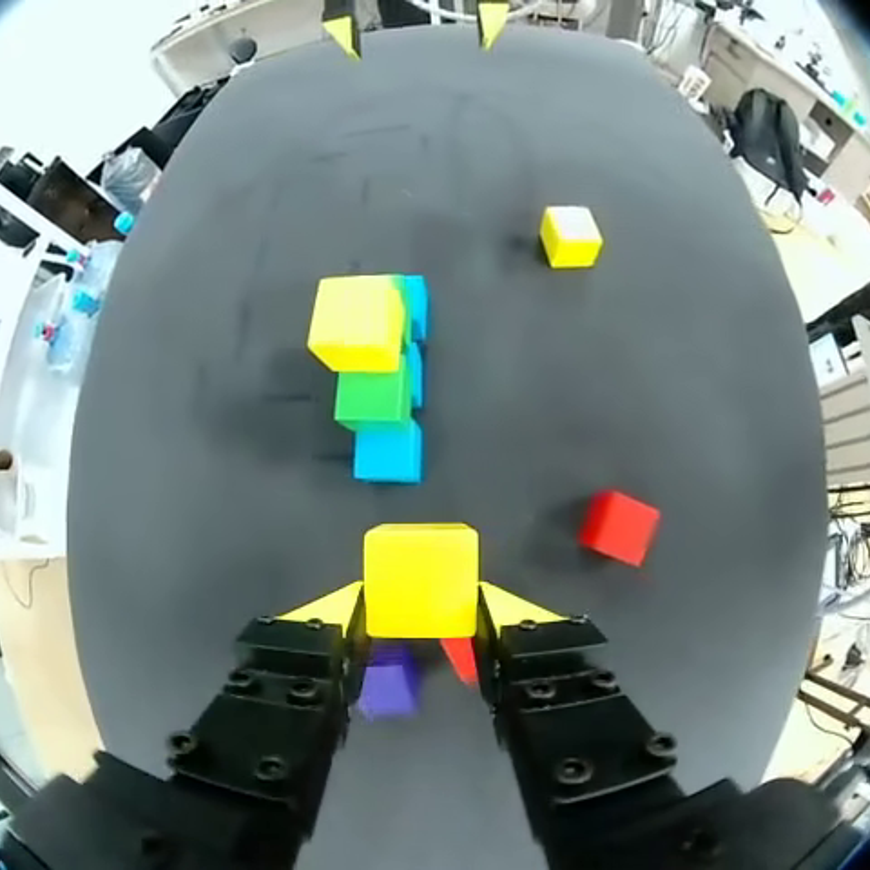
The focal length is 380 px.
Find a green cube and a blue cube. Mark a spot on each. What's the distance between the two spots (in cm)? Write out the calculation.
Green cube: pixel (372, 399), depth ≈ 16.2 cm
Blue cube: pixel (388, 452), depth ≈ 18.7 cm
Offset across the image ≈ 2.4 cm
Depth offset = 18.7 - 16.2 = 2.5 cm
Straight-line distance = sqrt(offset across the image^2 + depth offset^2) = sqrt(2.4^2 + 2.5^2) = 3.5 cm
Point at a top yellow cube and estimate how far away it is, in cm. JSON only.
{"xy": [570, 234], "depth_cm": 19.6}
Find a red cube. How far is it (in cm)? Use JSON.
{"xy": [617, 530], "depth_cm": 16.9}
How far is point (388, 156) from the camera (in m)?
0.261
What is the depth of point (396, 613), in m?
0.098
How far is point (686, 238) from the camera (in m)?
0.217
